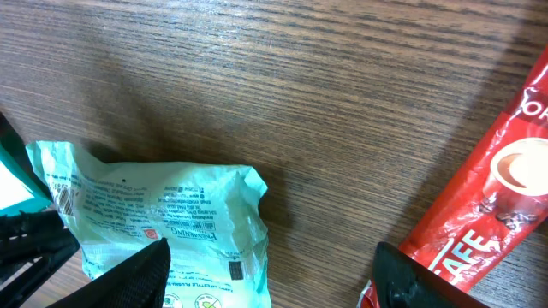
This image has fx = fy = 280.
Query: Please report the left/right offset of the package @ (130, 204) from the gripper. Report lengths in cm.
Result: Close to 6.2 centimetres to the left.
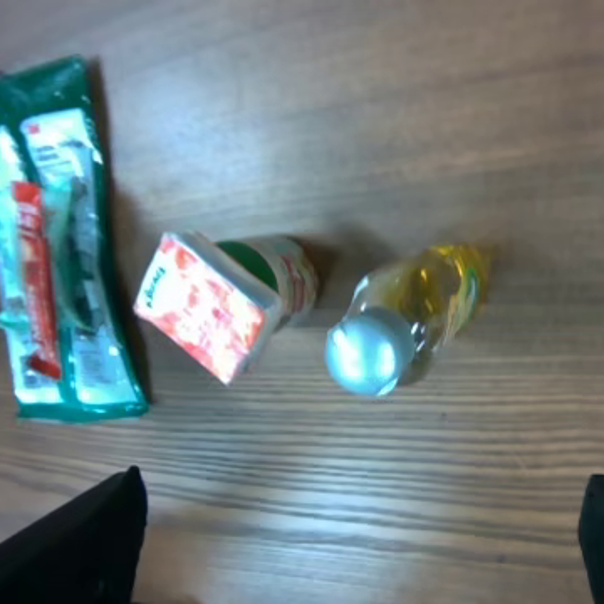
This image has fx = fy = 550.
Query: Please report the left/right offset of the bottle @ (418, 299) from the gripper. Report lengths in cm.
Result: Close to 2.3 centimetres to the right.
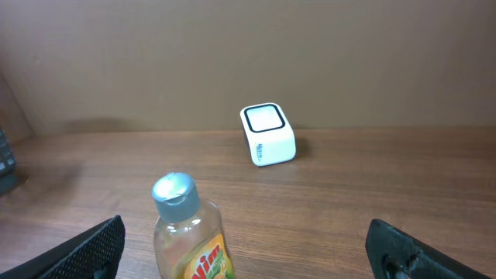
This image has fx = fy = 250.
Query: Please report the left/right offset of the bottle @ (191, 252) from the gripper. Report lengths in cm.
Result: Close to 4.0 centimetres to the left.
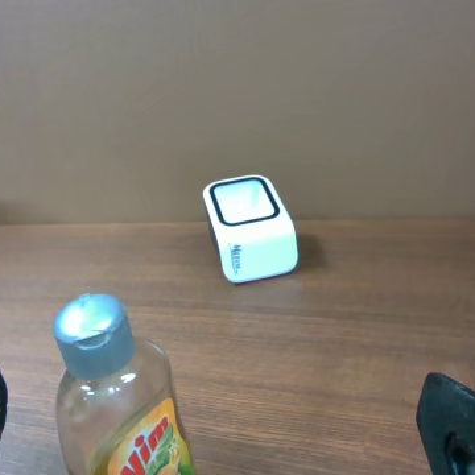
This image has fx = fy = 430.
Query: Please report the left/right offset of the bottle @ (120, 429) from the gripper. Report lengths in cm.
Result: Close to 4.0 centimetres to the left.
